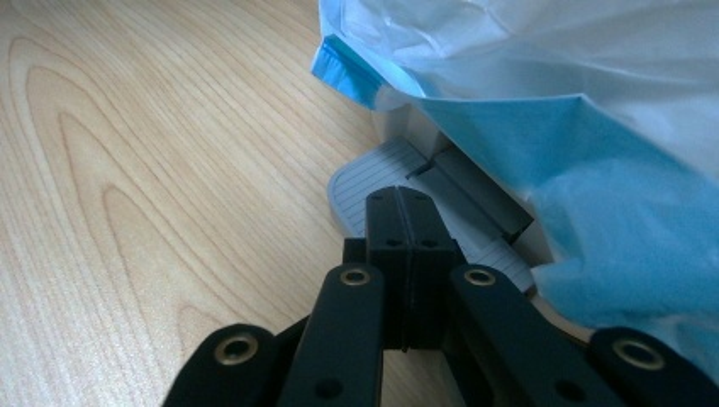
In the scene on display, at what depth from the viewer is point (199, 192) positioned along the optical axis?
0.455 ft

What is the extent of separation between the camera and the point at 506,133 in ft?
0.22

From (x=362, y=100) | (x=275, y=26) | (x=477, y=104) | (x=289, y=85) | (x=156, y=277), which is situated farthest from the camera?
(x=275, y=26)

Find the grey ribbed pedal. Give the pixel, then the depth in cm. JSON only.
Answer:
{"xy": [365, 180], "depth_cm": 11.3}

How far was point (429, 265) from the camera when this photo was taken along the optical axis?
0.08m

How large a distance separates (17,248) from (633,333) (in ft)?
0.55

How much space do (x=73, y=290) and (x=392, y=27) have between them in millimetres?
124

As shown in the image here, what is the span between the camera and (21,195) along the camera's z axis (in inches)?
5.23

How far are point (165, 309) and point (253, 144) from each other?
0.236 ft

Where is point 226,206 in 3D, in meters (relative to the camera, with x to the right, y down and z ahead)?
(-0.049, 0.001, 0.136)

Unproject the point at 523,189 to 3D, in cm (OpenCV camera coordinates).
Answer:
(3.3, -0.3, 7.4)

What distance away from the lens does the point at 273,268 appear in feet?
0.41

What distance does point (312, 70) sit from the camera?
100 millimetres

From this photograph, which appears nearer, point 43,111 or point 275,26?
point 43,111

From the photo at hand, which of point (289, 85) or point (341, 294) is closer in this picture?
point (341, 294)

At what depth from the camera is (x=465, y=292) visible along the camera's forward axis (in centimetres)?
6.8

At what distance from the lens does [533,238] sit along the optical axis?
0.09 m

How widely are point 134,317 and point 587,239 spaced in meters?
0.12
